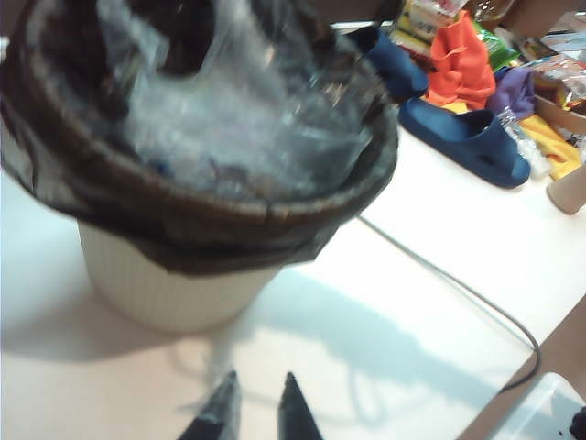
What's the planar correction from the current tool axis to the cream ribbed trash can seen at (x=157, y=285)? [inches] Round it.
left: 4 / down: 5
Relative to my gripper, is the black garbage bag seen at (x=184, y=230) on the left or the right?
left
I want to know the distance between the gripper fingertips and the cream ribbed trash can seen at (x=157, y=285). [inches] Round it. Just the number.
10
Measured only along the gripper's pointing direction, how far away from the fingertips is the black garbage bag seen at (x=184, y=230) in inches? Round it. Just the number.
5
